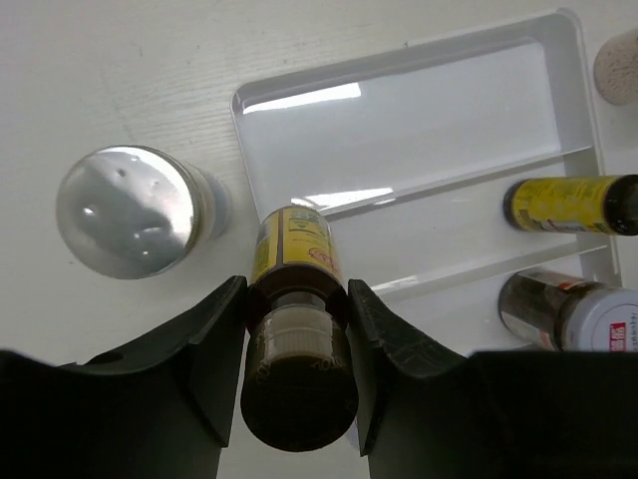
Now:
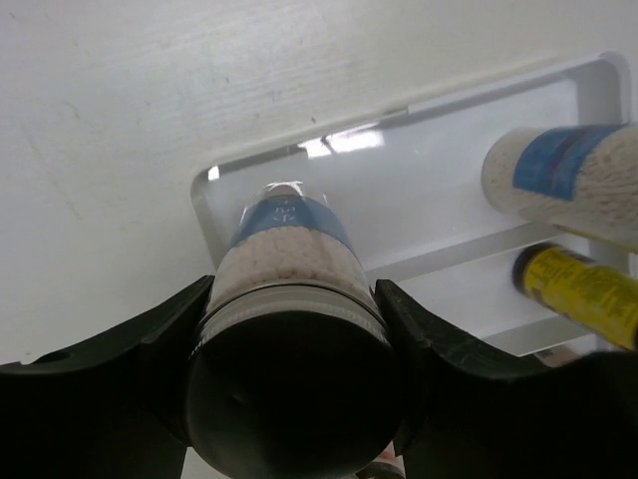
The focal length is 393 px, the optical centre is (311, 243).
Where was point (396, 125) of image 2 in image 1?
[397, 72]
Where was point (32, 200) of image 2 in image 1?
[95, 122]
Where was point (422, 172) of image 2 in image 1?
[420, 112]
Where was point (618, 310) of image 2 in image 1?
[588, 193]
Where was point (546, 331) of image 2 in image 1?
[537, 263]
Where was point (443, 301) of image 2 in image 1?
[442, 230]
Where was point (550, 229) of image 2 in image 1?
[532, 167]
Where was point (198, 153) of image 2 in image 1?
[236, 89]
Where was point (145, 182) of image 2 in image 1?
[190, 111]
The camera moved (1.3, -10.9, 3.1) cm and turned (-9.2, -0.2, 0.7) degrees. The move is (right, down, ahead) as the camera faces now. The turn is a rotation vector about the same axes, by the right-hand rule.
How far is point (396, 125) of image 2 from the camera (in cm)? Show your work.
Same point in image 1: (397, 72)
Lens distortion: small
Corrected for the turn = (397, 72) rotated by (9.2, 0.2, -0.7) degrees = (404, -11)
Parallax in y = -11 − 125 = -136 px
Pixels from centre = -11 − 243 = -254 px
Depth = (focal length × move down − pixels from centre × move ahead) ÷ parallax = (393 × (-10.9) − (-254) × 3.1) ÷ (-136) = (-4283.7 − (-787.4)) ÷ (-136) = -3496.3 ÷ (-136) = 25.7 cm
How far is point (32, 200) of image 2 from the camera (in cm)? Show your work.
Same point in image 1: (95, 122)
Lens distortion: small
Corrected for the turn = (95, 122) rotated by (9.2, 0.2, -0.7) degrees = (81, 52)
Parallax in y = 52 − 200 = -148 px
Pixels from centre = 52 − 243 = -191 px
Depth = (focal length × move down − pixels from centre × move ahead) ÷ parallax = (393 × (-10.9) − (-191) × 3.1) ÷ (-148) = (-4283.7 − (-592.1)) ÷ (-148) = -3691.6 ÷ (-148) = 24.9 cm
